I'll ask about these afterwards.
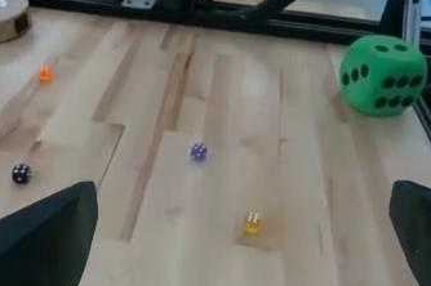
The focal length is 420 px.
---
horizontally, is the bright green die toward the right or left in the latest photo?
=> right
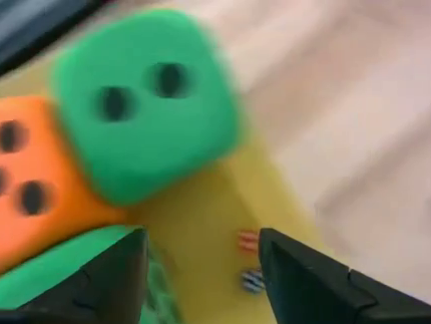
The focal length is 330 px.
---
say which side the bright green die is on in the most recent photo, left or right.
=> left
